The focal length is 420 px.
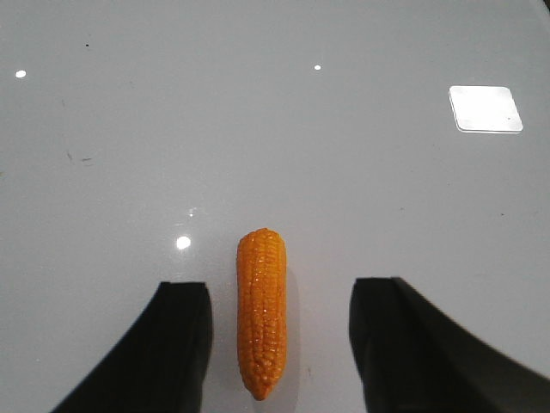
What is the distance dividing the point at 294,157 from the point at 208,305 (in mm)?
372

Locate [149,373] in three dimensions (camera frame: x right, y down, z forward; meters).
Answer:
(-0.023, 0.033, 0.080)

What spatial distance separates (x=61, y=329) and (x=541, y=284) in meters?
0.422

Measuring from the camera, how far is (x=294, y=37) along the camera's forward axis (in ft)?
1.988

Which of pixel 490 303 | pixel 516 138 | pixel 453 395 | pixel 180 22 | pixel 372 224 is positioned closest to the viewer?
pixel 453 395

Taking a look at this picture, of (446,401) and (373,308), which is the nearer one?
(446,401)

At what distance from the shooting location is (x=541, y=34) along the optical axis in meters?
0.598

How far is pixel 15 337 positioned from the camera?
0.360 meters

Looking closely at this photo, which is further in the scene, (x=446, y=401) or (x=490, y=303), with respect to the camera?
(x=490, y=303)

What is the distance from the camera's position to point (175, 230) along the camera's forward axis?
1.383 feet

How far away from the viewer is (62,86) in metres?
0.551

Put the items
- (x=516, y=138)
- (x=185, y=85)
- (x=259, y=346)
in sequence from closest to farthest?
(x=259, y=346) → (x=516, y=138) → (x=185, y=85)

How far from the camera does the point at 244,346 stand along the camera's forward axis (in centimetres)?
31.9

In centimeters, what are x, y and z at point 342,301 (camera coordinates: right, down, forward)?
(6.2, 9.3, 37.6)

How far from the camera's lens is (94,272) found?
1.295 ft

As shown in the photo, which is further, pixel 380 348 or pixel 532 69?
pixel 532 69

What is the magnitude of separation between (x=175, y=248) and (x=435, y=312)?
0.342m

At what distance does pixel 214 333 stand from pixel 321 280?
4.17 inches

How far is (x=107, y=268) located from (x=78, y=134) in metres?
0.189

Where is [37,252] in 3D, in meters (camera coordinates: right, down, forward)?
(-0.224, 0.053, 0.407)

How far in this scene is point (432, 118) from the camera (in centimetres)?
50.5

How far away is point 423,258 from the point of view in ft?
1.308

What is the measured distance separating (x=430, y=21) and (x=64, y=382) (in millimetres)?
629
